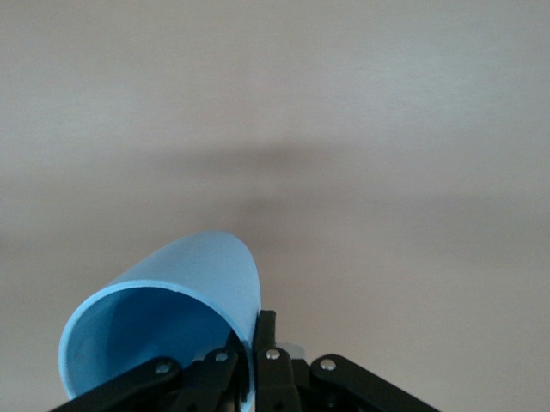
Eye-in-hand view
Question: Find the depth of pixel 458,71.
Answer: Roughly 33.0 centimetres

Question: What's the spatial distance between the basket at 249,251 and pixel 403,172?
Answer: Not in this picture

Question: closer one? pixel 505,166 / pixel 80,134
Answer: Pixel 505,166

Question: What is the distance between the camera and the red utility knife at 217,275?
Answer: Red utility knife not visible

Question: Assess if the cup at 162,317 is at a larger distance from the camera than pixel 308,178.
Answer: No

